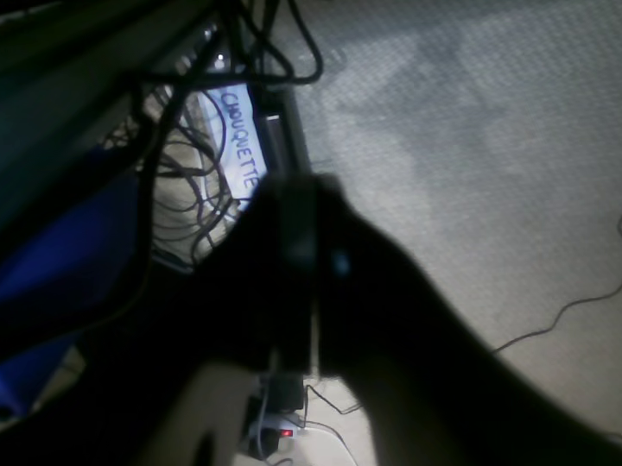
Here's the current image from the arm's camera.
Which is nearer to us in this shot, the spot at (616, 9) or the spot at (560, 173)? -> The spot at (616, 9), by the look of it.
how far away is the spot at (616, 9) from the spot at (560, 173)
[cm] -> It's about 22.1 cm.
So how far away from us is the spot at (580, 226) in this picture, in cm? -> Estimated at 74.5 cm.
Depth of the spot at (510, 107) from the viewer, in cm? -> 65.2 cm, roughly.
